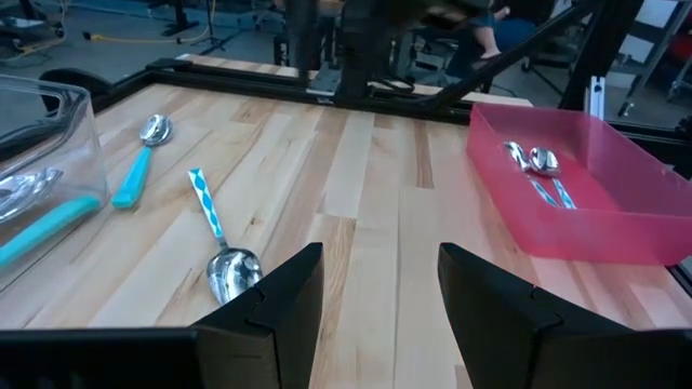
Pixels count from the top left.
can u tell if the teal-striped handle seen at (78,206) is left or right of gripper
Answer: Pretty sure it's left.
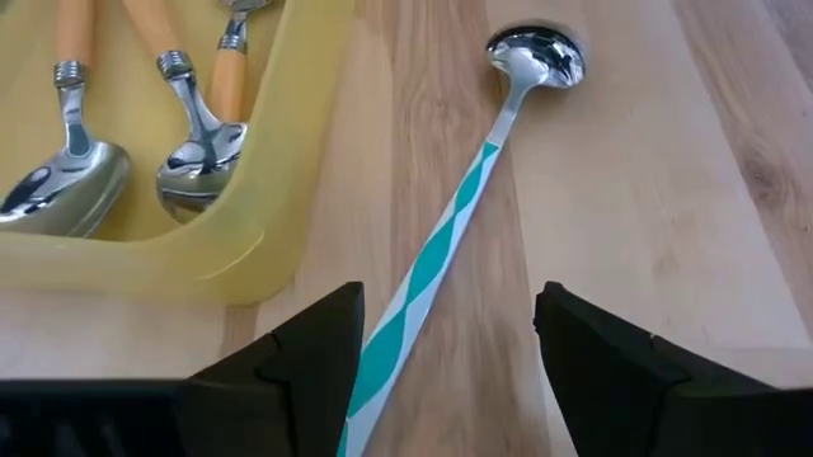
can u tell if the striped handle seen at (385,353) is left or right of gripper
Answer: Pretty sure it's left.
